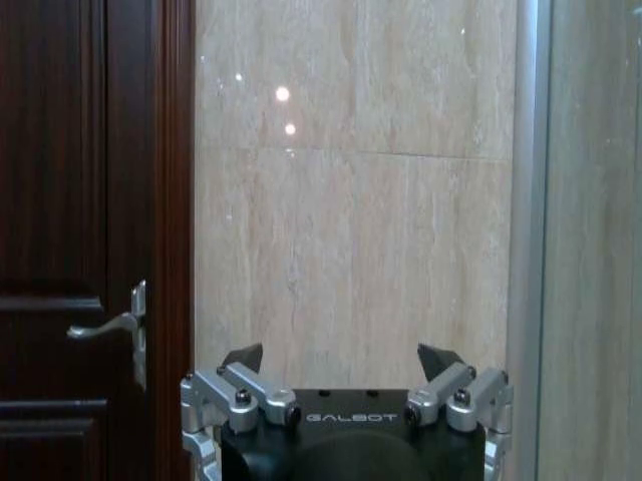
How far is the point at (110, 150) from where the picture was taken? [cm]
Around 58.1 cm.
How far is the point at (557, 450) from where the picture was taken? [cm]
Around 51.6 cm.
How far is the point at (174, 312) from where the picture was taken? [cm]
Around 48.7 cm.
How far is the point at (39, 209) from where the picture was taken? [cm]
Around 58.0 cm.
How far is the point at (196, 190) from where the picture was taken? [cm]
Around 50.1 cm.
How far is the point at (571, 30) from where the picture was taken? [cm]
Around 48.5 cm.
